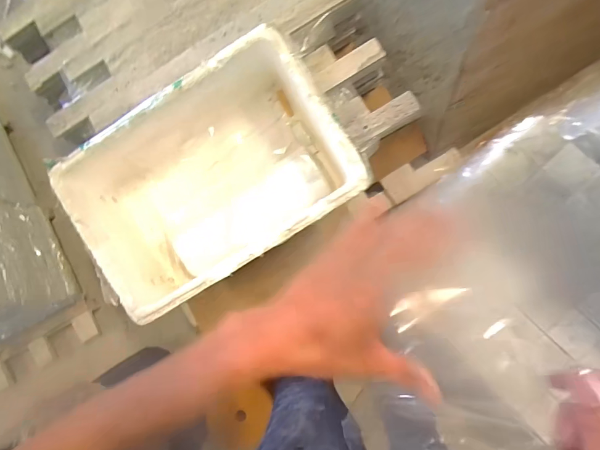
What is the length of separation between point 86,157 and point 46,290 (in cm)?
45.0

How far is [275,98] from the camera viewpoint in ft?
2.550

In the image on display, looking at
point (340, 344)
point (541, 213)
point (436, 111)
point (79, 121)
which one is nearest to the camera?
point (340, 344)

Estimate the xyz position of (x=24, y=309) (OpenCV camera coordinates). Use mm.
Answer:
(-633, 193, 803)

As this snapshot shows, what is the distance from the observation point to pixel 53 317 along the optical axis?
915mm

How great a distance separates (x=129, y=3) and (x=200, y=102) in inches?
13.63

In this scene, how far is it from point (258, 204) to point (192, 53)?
1.183 feet

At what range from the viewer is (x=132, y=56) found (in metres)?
0.782

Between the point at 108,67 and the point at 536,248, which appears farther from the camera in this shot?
the point at 108,67

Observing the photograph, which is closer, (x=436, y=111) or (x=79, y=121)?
(x=79, y=121)

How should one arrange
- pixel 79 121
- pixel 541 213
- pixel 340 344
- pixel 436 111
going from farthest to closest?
1. pixel 436 111
2. pixel 79 121
3. pixel 541 213
4. pixel 340 344

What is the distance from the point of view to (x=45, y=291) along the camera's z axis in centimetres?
85.5

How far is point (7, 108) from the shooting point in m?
0.997

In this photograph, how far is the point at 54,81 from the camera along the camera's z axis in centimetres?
77.7

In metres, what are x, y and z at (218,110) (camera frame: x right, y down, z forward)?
(-0.165, -0.231, 0.728)

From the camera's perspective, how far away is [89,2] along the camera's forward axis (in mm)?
796

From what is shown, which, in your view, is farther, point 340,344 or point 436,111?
point 436,111

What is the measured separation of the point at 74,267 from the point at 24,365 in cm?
28.0

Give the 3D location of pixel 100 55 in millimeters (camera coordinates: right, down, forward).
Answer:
(-435, -370, 773)

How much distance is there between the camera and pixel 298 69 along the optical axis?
60.4cm

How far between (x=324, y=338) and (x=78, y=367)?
1012mm

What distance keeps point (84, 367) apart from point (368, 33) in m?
1.241

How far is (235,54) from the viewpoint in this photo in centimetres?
61.1
